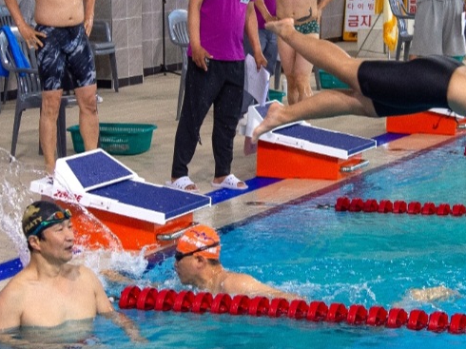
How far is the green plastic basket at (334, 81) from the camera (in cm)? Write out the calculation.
Opposite edges: (316, 72), (349, 87)
Actual size ≈ 34.8 cm
Apparent size = sqrt((349 - 316)^2 + (87 - 72)^2) = 36 px
Focal length ≈ 1200 px
Distance from the camera = focal length * actual size / apparent size = 1200 * 34.8 / 36 = 1160.0 cm
